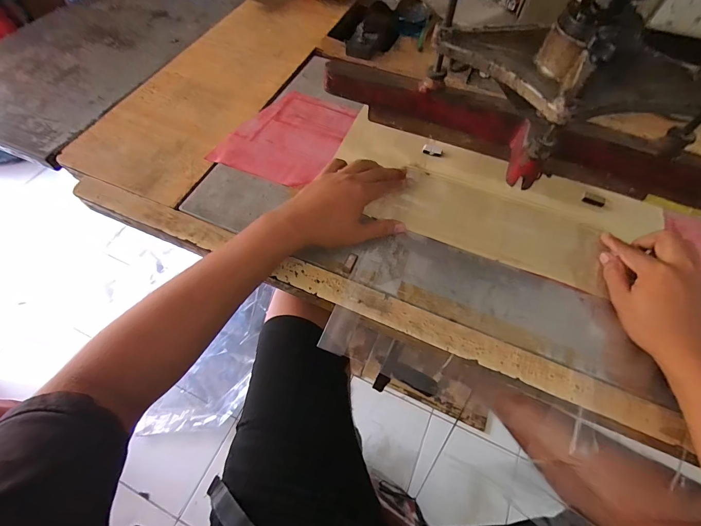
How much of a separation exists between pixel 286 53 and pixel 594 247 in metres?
0.613

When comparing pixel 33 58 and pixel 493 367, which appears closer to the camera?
pixel 493 367

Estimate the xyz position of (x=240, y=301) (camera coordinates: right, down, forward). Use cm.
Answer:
(-12.4, 4.4, 36.7)

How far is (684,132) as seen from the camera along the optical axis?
30.4cm

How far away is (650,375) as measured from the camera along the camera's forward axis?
0.338 meters

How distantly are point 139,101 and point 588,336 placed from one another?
0.724 m

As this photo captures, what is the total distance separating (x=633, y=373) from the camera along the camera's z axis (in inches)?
13.39

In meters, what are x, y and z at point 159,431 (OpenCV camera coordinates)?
(-0.640, 0.562, 1.086)

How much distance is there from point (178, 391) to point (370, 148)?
1.078 meters

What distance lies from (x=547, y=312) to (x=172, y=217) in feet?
1.561

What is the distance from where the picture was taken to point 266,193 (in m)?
0.443

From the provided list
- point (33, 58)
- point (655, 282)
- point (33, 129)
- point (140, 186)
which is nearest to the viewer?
point (655, 282)

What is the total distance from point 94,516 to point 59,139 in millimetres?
521

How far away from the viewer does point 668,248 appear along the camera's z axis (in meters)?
0.346

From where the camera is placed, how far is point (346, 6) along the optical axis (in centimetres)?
72.4

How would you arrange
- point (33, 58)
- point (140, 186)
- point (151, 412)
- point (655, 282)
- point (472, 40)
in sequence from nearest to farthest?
1. point (472, 40)
2. point (655, 282)
3. point (140, 186)
4. point (33, 58)
5. point (151, 412)

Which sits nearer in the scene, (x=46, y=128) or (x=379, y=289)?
(x=379, y=289)

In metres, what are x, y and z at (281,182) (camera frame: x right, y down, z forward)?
(-0.097, -0.114, 0.460)

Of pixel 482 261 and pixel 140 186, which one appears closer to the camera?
pixel 482 261

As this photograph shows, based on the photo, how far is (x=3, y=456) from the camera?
0.223 metres

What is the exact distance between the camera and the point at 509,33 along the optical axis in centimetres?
29.2

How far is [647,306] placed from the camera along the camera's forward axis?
0.337 metres

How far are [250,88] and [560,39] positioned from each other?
1.513ft
